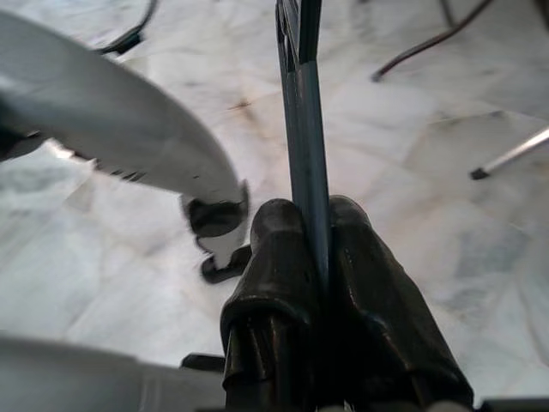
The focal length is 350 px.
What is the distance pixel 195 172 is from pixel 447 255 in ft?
2.150

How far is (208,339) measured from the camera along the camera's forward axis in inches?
29.45

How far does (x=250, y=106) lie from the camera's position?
1.043 m

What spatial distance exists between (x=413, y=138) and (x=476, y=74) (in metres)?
0.303

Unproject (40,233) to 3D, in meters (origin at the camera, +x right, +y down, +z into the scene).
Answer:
(-0.629, 0.082, 0.923)

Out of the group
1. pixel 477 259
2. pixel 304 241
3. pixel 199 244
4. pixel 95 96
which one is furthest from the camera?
pixel 477 259

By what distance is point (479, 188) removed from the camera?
0.842 meters

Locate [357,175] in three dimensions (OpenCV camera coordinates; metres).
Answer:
(0.214, -0.069, 0.884)

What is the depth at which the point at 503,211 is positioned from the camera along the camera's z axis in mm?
817

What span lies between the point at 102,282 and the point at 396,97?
0.930 metres

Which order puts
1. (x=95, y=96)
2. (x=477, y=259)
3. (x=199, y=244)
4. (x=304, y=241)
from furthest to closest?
(x=477, y=259), (x=199, y=244), (x=95, y=96), (x=304, y=241)

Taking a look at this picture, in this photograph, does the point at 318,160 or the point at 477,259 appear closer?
the point at 318,160

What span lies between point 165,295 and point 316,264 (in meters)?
0.807

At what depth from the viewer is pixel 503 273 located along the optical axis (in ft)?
2.484

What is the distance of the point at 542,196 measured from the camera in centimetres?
82.2

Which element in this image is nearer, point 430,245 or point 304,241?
point 304,241

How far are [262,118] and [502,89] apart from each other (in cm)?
67.7

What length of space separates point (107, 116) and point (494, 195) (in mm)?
874

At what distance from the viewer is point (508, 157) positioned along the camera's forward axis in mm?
798

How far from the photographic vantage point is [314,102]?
76 mm

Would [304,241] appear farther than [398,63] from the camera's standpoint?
No

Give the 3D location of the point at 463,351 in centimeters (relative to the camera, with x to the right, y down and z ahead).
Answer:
(37.5, 29.4, 67.5)

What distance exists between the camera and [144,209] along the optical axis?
0.919 meters
